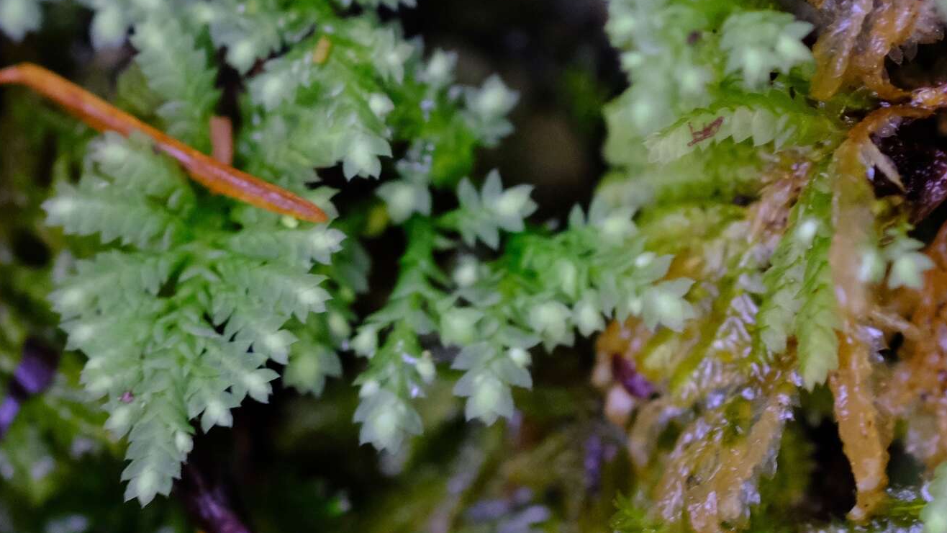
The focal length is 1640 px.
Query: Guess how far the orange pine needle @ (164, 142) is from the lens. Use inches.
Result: About 2.3 in
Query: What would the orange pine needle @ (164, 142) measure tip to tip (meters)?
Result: About 0.013 m
